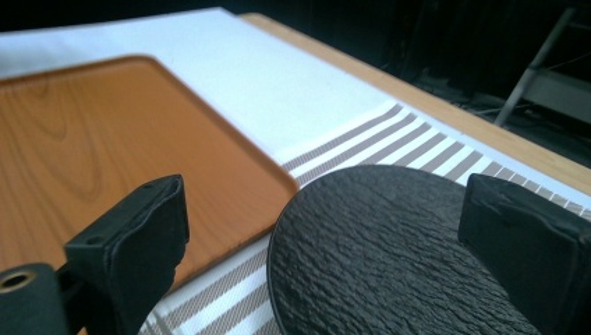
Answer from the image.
I wonder if point [363, 193] is further away from the camera than point [187, 115]. Reply YES or NO.
NO.
I wonder if point [513, 197] is further away from the camera than point [223, 179]. Reply YES or NO.
NO.
I wonder if point [29, 127] is further away from the camera than point [556, 253]. Reply YES or NO.
YES.
